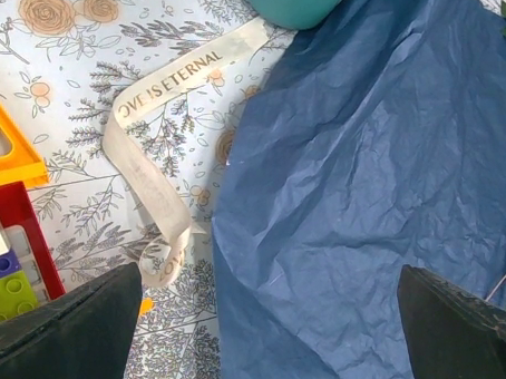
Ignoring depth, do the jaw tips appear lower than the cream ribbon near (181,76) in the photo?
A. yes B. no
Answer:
A
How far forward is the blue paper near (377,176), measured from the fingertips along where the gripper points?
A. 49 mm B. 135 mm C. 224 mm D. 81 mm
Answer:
C
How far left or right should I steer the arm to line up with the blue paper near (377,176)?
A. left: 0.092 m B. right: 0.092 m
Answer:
B
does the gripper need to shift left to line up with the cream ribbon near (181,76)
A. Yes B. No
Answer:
A
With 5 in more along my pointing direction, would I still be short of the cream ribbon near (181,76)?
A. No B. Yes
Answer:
B
